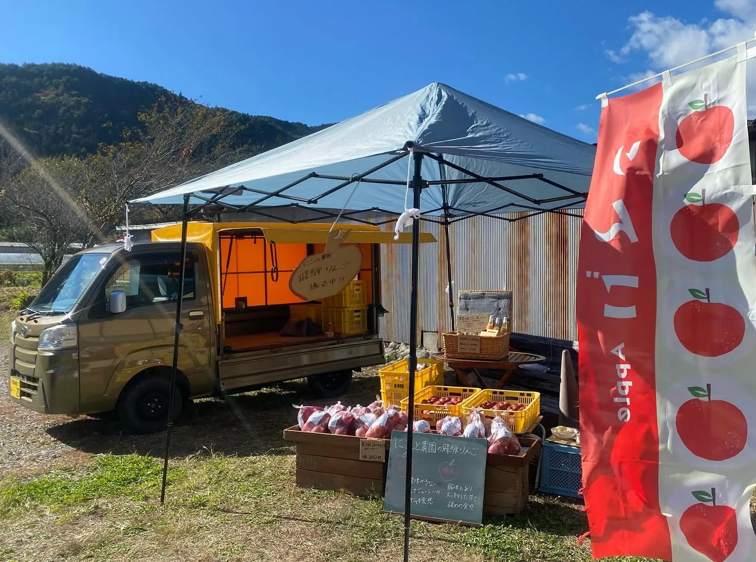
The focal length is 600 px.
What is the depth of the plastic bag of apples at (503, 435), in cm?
416.8
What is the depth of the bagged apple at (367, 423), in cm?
468.8
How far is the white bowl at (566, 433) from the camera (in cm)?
465.2
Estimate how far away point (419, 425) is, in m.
4.445
